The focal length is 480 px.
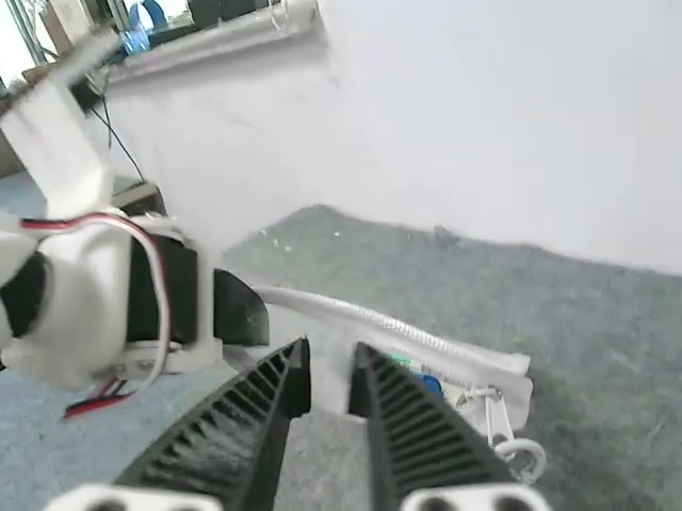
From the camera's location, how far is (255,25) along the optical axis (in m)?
0.587

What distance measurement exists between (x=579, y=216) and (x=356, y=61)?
0.286m

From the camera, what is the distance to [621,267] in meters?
0.401

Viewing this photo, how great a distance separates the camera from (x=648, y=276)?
0.384 m

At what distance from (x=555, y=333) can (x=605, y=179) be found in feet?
0.450

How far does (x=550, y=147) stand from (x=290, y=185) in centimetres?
42.4

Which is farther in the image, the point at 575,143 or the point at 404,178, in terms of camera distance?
the point at 404,178

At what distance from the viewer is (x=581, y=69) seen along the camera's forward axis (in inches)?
14.51

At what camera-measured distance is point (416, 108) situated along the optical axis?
501 mm

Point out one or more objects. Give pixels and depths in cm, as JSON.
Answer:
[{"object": "white wall", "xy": [510, 127], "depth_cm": 43.2}]

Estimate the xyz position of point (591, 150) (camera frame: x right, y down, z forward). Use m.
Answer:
(0.194, -0.085, 0.388)

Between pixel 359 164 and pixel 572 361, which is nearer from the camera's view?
pixel 572 361

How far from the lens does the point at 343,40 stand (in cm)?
53.0

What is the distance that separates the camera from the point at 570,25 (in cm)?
36.0

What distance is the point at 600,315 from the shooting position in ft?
1.170

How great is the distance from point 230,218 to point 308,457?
28.66 inches

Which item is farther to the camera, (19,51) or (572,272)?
(19,51)

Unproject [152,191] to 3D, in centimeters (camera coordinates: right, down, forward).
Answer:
(-49.3, -16.2, 120.1)
